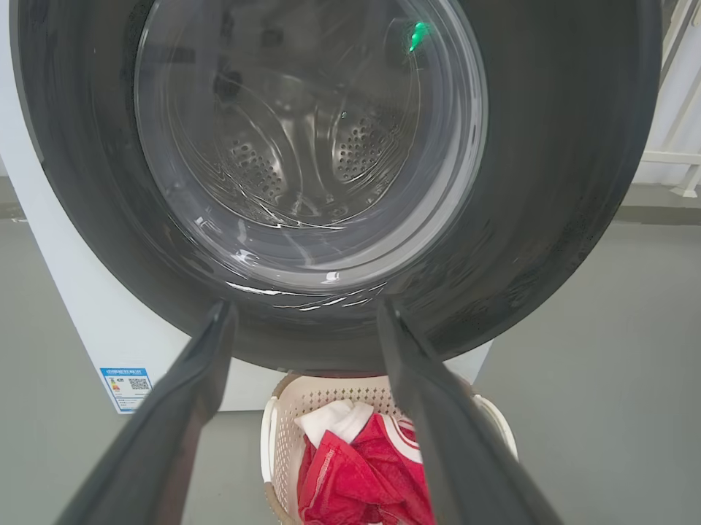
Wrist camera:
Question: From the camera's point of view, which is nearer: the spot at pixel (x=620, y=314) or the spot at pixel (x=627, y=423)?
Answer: the spot at pixel (x=627, y=423)

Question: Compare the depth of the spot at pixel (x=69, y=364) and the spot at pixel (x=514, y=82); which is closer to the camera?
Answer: the spot at pixel (x=514, y=82)

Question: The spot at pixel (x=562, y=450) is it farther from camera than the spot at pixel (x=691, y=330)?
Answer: nope

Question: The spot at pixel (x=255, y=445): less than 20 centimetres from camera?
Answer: nope

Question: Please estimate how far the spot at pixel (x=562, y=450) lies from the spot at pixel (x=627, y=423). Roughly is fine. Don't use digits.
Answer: eighteen centimetres

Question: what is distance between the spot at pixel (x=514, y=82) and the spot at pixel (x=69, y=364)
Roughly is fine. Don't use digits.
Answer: seventy-six centimetres

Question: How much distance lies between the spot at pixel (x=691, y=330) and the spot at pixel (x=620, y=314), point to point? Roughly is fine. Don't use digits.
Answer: twenty centimetres

